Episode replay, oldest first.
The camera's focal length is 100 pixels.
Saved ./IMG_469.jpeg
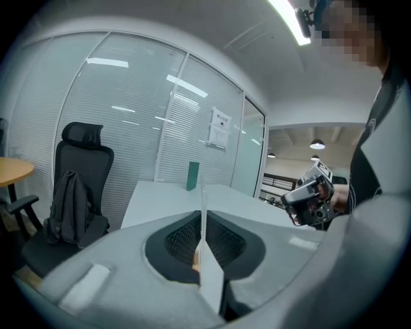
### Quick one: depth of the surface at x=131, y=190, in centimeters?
approximately 77.0 centimeters

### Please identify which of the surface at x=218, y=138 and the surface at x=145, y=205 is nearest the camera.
the surface at x=145, y=205

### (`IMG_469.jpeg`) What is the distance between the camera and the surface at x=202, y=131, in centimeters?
approximately 110.4 centimeters

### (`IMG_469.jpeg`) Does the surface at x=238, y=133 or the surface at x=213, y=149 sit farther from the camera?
the surface at x=238, y=133

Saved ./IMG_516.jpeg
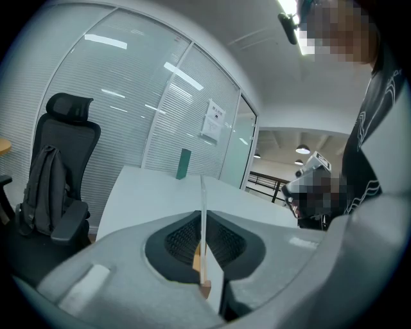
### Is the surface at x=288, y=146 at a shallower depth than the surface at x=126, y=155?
no

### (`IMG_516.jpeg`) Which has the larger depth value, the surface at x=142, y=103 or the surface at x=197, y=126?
the surface at x=197, y=126

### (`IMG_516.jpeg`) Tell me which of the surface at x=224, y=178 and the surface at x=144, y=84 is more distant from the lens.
the surface at x=224, y=178

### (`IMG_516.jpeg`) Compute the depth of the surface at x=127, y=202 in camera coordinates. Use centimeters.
approximately 27.0 centimeters

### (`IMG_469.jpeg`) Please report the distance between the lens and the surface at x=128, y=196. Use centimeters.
approximately 75.2 centimeters

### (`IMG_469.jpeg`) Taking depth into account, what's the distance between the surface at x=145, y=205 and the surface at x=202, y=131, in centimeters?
approximately 94.2 centimeters

